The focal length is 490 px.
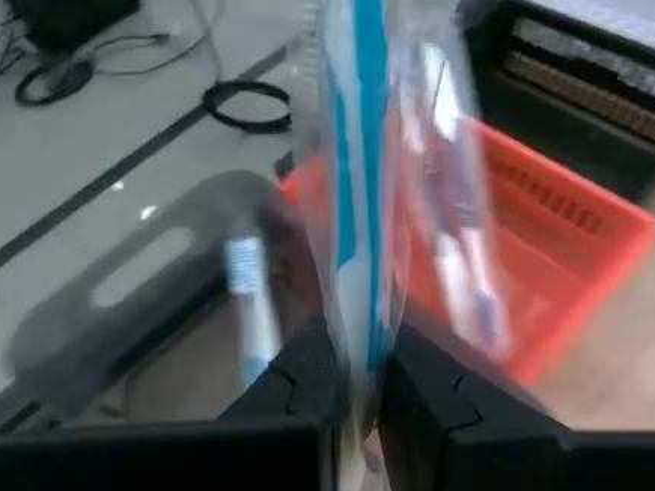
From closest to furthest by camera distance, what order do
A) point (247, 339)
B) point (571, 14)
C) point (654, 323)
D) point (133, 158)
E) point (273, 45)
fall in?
point (247, 339)
point (654, 323)
point (571, 14)
point (133, 158)
point (273, 45)

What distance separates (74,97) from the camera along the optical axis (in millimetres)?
1824

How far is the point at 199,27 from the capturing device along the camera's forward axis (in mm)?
1947

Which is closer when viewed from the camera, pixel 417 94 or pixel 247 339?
pixel 247 339

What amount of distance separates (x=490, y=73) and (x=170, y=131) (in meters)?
1.46

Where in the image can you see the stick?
(359, 347)

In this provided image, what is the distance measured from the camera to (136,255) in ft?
0.76

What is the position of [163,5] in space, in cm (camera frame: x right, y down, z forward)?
(-72.0, -105.1, 208.3)

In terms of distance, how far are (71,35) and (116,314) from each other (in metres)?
2.21

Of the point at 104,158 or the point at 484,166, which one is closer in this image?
the point at 484,166

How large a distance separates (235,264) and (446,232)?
4.29 inches

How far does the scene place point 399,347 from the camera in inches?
3.32

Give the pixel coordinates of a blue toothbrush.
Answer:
[359,143]

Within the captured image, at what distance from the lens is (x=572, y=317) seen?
0.661ft

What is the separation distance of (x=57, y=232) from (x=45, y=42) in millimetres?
995

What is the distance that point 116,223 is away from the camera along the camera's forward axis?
57.31 inches

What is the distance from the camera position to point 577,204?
0.24 metres

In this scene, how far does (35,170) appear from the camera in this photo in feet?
5.37

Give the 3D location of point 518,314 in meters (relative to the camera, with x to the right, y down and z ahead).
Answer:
(0.100, 0.036, 0.260)

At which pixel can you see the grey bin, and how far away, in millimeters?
(148, 289), 246 millimeters
